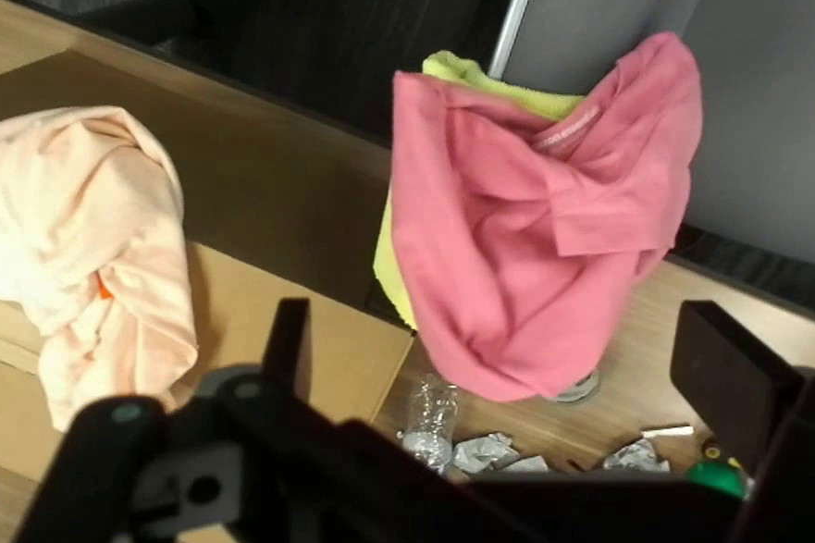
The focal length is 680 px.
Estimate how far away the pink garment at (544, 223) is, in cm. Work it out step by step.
Physical size ~ 14.9 cm
Endpoints: (394, 246), (686, 202)
Size in the image = sqrt((686 - 394)**2 + (246 - 202)**2) = 295 px
Distance from the camera = focal length * physical size / size in the image = 680 * 14.9 / 295 = 34.3 cm
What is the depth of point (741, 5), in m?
0.78
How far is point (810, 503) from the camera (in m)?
0.08
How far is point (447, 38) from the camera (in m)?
1.42
